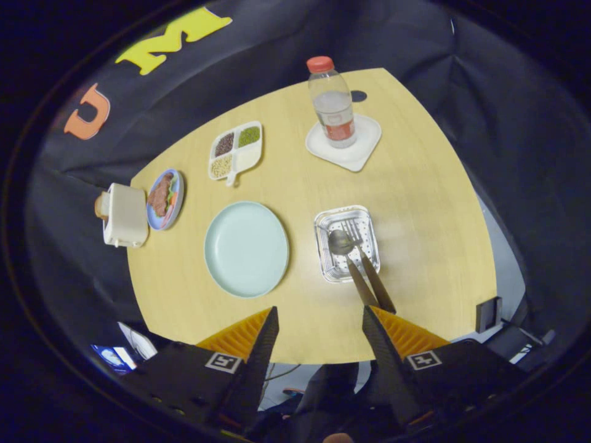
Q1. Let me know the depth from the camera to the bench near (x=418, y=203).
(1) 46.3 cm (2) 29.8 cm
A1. (2)

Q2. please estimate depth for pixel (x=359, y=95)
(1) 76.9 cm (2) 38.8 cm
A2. (2)

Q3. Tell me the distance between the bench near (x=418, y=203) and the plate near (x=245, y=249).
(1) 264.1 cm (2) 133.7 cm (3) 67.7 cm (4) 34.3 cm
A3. (4)

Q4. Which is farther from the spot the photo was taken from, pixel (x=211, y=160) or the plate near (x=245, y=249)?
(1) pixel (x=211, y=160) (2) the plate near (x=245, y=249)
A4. (1)

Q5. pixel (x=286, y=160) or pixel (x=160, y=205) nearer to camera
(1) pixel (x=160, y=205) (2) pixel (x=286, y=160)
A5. (2)

